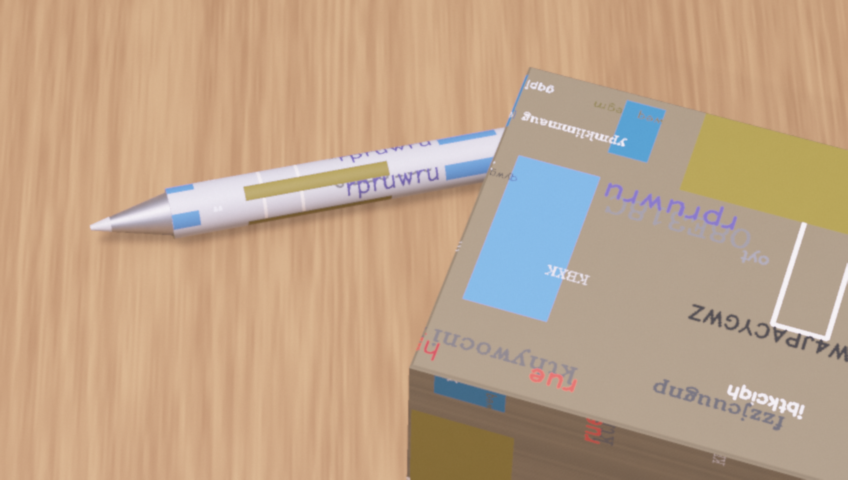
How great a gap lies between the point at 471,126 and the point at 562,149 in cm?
8.3

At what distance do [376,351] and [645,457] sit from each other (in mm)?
102

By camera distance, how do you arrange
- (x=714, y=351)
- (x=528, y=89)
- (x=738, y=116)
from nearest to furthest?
(x=714, y=351)
(x=528, y=89)
(x=738, y=116)

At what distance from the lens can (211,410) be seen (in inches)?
31.13

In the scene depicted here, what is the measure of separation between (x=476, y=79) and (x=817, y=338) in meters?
0.162

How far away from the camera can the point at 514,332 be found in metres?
0.735

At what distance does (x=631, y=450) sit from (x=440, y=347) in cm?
5.2

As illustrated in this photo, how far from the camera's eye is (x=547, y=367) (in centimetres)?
72.9

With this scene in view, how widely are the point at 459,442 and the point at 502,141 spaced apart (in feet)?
0.256

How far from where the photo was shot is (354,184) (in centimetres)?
82.0

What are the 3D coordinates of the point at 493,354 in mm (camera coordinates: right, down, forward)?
(17, 27, 731)

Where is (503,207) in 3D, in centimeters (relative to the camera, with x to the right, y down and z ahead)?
(2.0, -0.8, 75.7)

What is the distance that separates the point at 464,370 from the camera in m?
0.728

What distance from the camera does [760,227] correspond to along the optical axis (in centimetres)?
75.4

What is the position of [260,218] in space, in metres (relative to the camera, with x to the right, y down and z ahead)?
(-0.044, -0.006, 0.819)

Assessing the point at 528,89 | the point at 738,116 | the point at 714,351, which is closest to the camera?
the point at 714,351

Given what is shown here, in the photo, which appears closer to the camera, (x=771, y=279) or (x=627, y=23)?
(x=771, y=279)

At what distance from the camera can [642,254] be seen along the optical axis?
2.457 ft

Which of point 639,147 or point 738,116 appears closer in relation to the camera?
point 639,147

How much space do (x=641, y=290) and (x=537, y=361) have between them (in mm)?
33

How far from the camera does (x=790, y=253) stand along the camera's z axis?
0.750m

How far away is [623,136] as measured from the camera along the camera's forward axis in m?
0.771

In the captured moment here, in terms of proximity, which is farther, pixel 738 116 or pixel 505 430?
pixel 738 116
